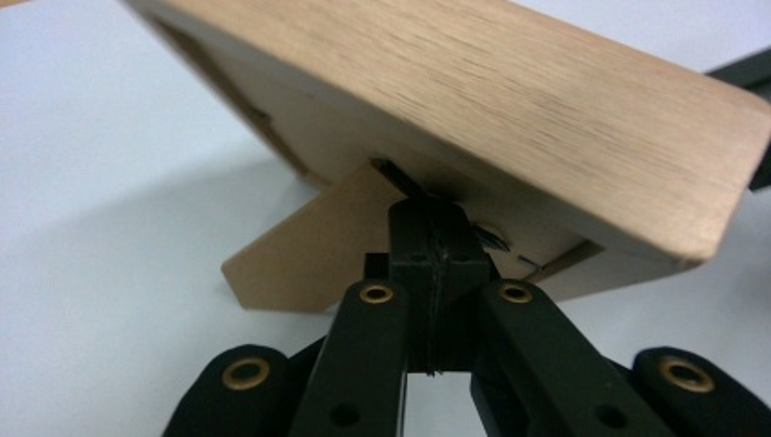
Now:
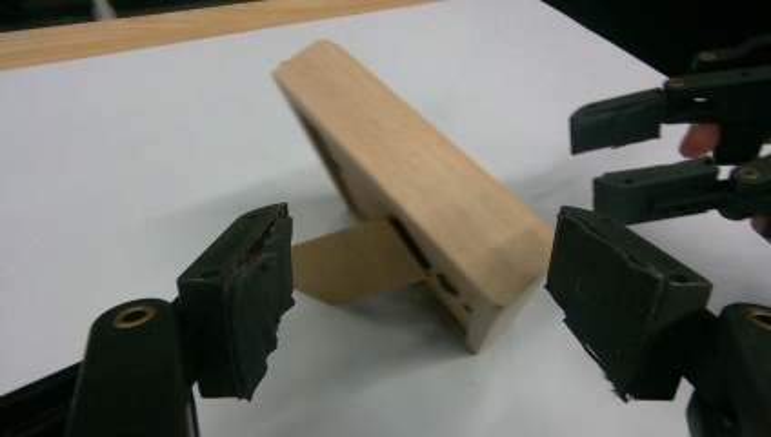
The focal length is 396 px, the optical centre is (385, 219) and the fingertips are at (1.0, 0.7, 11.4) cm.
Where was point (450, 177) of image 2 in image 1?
[489, 38]
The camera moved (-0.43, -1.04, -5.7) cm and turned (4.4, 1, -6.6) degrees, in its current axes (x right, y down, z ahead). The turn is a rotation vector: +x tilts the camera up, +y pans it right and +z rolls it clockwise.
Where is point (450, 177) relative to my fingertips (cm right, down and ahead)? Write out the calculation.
Match in image 1: (489, 38)
Lens distortion: small
Without the rotation = (489, 38) rotated by (-4.4, -1, 6.6) degrees = (496, 86)
Disparity in y = 86 − 177 = -91 px
Pixels from centre = 86 − 219 = -133 px
Depth = (focal length × move down − pixels from centre × move ahead) / disparity = (396 × (-1.04) − (-133) × (-5.7)) / (-91) = (-411.84 − 758.1) / (-91) = -1169.94 / (-91) = 12.9 cm
Right of the camera = (x − centre x) × depth / focal length = (450 − 385) × 12.9 / 396 = 2.1 cm
Down from the camera = (y − centre y) × depth / focal length = (177 − 219) × 12.9 / 396 = -1.4 cm
Offset = (right, down, depth) − fingertips = (2.1, -1.4, 12.9) − (1.0, 0.7, 11.4) = (1.1, -2.1, 1.5) cm
Would closing now pinch that exact spot? no
